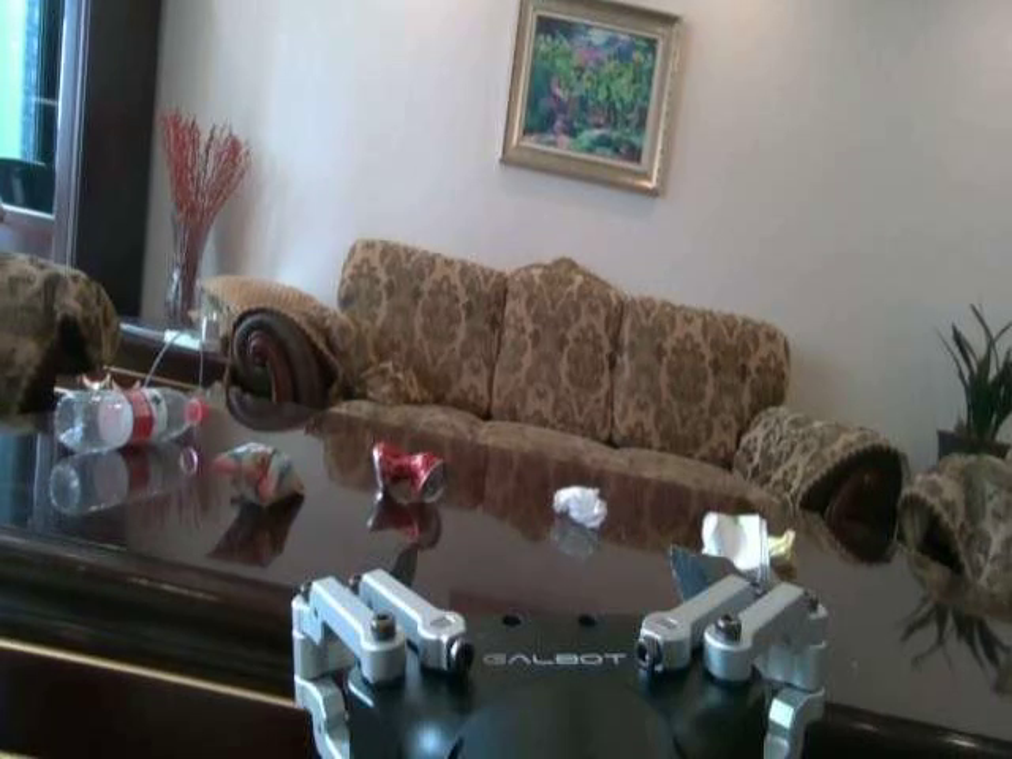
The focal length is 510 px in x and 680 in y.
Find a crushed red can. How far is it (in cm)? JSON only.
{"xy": [413, 478], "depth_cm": 76.0}
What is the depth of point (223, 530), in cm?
54.9
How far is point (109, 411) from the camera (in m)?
0.688
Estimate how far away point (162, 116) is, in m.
2.595
